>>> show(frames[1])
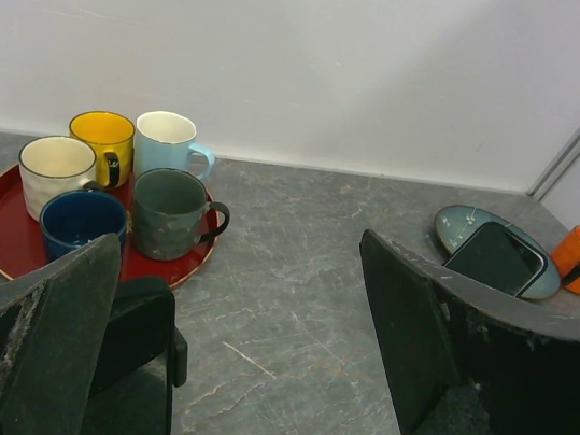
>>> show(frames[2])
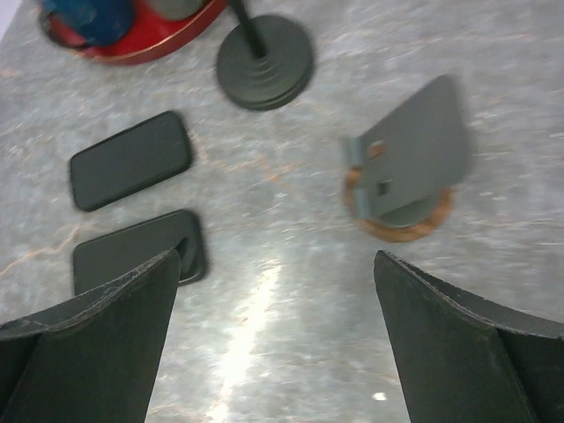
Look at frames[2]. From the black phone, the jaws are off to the right as seen in the photo.
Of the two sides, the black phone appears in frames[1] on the right.
